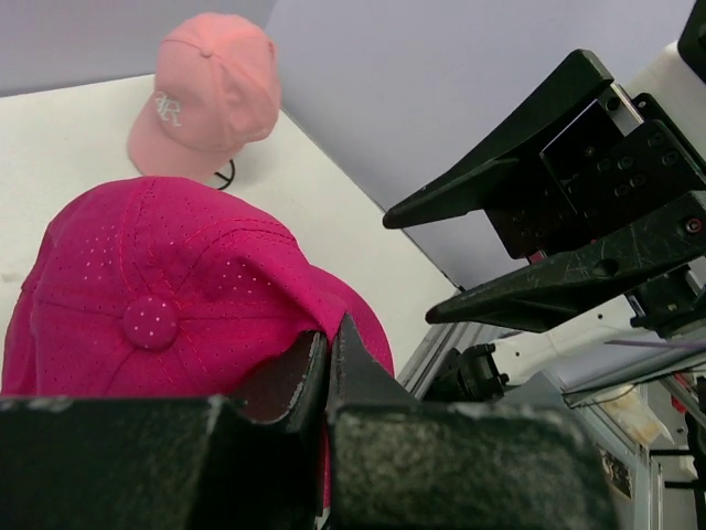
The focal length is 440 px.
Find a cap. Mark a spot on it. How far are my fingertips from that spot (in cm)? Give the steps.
Where the fingertips would meet: pixel (336, 320), depth ≈ 14.9 cm
Cap: pixel (214, 102), depth ≈ 57.2 cm
Forward = object depth - fingertip depth = 57.2 - 14.9 = 42.3 cm
Right of the fingertips ≈ -17.5 cm
Down from the fingertips ≈ -23.9 cm
Straight-line distance = √(forward² + right² + down²) = √(42.3² + (-17.5)² + (-23.9)²) = 51.6 cm
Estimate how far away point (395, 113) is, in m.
0.895
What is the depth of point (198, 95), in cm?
56.9
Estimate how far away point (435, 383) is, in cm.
73.2
